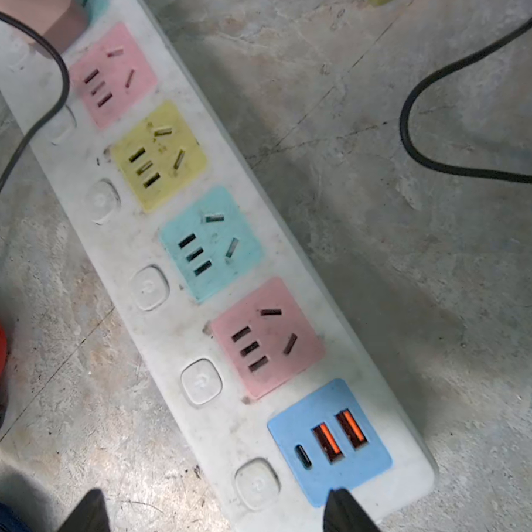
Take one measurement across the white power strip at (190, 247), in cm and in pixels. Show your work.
True span ≈ 7.6 cm
Edge pixels: (111, 295), (269, 201)
Apparent span = √((269 - 111)² + (295 - 201)²) = 184 px
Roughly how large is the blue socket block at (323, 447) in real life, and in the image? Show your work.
True span ≈ 3.3 cm
Edge pixels: (290, 468), (368, 420)
Apparent span = √((368 - 290)² + (468 - 420)²) = 92 px
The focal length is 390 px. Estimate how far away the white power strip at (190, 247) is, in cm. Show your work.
Distance from the camera = focal length · true span / apparent span = 390 · 7.6 / 184 = 16.1 cm
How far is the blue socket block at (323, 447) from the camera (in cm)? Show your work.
Distance from the camera = focal length · true span / apparent span = 390 · 3.3 / 92 = 14.0 cm
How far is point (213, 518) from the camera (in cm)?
18.7
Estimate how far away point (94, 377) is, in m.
0.203
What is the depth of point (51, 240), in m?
0.211
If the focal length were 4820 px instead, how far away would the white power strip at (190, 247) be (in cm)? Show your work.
Distance from the camera = focal length · true span / apparent span = 4820 · 7.6 / 184 = 199.1 cm
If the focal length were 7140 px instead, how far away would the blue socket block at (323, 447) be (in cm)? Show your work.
Distance from the camera = focal length · true span / apparent span = 7140 · 3.3 / 92 = 256.1 cm
